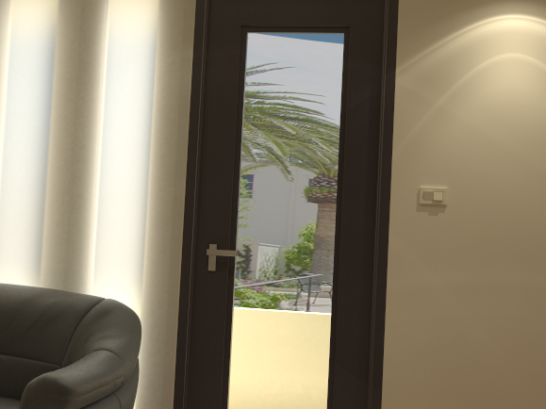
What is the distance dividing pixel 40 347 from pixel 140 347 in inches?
20.9

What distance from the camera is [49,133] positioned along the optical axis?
4287mm

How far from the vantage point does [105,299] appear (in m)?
4.00

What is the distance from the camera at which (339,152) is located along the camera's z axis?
405 centimetres

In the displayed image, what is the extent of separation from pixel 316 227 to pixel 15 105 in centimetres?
167

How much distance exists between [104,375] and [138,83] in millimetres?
1522

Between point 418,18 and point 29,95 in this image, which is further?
point 29,95

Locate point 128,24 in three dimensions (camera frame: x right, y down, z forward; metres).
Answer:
(-0.73, -0.91, 4.23)

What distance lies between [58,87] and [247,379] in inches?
68.9

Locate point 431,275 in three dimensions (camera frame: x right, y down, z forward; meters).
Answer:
(0.74, 0.33, 3.90)

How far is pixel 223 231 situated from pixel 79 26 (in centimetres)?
128

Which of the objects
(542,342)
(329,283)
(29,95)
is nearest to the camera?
(542,342)

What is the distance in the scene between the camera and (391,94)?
3972 mm

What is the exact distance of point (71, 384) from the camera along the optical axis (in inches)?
124

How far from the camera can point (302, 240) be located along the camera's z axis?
4084 mm

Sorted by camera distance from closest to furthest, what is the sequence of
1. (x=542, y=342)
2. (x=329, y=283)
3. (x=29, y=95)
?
(x=542, y=342)
(x=329, y=283)
(x=29, y=95)

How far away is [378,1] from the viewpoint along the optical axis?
13.2 ft

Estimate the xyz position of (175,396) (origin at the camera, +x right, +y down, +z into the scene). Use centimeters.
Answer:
(-47, 94, 412)

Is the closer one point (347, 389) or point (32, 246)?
point (347, 389)

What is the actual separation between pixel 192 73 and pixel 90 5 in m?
0.65

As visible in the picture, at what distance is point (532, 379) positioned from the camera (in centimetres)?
379

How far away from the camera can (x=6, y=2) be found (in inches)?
172

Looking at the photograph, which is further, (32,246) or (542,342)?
(32,246)
